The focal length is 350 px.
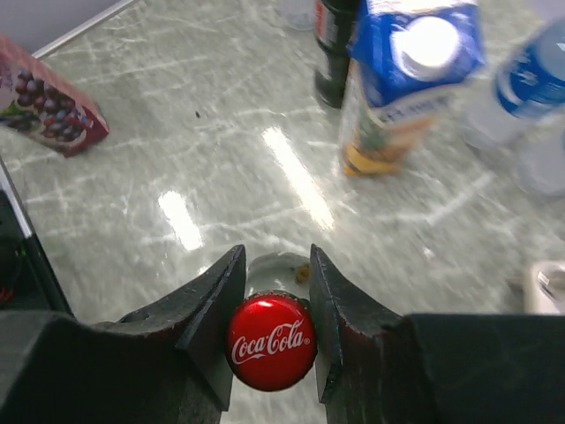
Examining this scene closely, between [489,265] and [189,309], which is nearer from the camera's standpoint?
[189,309]

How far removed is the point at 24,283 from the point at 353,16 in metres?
0.486

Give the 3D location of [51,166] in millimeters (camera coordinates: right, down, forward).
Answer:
(-321, -59, 465)

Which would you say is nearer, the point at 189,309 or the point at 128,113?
the point at 189,309

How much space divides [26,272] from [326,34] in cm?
45.4

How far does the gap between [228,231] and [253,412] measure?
21.2cm

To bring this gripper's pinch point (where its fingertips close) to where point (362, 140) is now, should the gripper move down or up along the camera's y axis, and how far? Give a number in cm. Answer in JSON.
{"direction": "up", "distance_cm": 8.1}

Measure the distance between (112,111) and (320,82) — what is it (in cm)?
28.5

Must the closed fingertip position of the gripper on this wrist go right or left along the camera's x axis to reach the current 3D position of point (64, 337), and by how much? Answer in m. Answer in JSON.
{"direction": "left", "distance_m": 0.017}

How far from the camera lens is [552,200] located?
0.409 meters

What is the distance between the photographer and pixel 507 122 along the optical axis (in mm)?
351

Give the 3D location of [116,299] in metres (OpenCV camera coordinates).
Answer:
(-0.217, 0.112, 0.432)

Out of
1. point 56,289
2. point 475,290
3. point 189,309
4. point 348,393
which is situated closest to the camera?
point 348,393

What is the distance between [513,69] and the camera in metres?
0.303

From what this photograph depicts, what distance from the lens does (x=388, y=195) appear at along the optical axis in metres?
0.424

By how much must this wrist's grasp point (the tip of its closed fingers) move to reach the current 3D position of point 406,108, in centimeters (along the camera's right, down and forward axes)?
(8.7, -8.9, 9.1)

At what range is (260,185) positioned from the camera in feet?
1.437

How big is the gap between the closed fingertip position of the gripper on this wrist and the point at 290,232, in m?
0.278

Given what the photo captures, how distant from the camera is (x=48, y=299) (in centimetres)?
43.2

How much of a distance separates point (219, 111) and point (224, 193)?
111 mm

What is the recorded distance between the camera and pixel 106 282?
43.6 centimetres

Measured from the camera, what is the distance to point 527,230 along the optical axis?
0.406m

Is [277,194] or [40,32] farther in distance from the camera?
[40,32]

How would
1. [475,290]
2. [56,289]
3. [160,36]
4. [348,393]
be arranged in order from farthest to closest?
[160,36]
[56,289]
[475,290]
[348,393]

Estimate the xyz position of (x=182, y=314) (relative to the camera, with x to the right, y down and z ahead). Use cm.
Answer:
(-2.3, 2.3, 7.6)

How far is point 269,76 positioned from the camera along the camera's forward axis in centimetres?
45.8

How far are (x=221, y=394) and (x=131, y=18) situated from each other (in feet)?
1.847
